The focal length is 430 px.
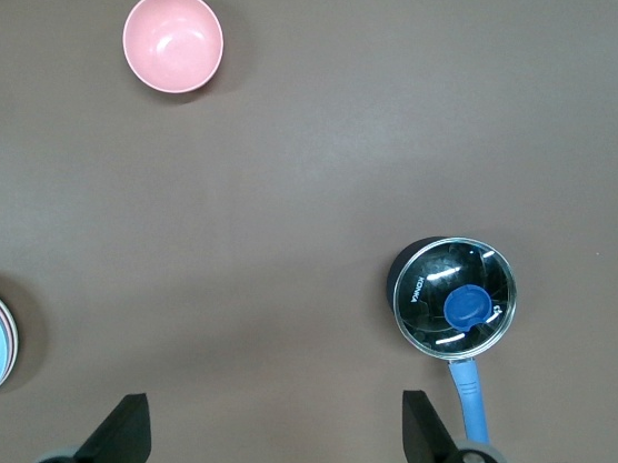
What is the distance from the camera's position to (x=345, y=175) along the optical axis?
0.658 metres

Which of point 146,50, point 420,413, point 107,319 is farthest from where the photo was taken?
point 107,319

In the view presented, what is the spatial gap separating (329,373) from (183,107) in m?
0.470

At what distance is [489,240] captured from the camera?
2.186ft

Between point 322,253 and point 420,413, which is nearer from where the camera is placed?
point 420,413

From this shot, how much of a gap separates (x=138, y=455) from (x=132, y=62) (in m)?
0.591

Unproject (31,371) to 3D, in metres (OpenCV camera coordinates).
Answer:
(-0.445, 0.225, 0.674)

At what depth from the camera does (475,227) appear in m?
0.664

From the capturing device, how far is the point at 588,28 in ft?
2.109

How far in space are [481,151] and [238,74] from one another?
0.384 metres

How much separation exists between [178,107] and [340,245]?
0.323m

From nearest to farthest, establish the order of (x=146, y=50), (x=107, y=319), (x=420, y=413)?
(x=420, y=413) → (x=146, y=50) → (x=107, y=319)

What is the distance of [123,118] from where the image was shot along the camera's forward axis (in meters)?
0.649

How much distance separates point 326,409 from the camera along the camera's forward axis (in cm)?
68.3

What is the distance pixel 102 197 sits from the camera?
0.657 metres

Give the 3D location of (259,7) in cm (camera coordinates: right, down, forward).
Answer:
(-7.3, -33.0, 63.8)

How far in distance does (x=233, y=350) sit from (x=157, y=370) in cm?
12.8

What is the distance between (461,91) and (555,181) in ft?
0.655

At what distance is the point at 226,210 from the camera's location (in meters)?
0.660

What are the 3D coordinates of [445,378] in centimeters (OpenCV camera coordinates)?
(21.8, 23.5, 68.1)

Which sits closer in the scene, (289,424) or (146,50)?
(146,50)

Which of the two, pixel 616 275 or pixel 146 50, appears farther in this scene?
pixel 616 275

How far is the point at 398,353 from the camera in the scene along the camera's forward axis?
0.678 meters
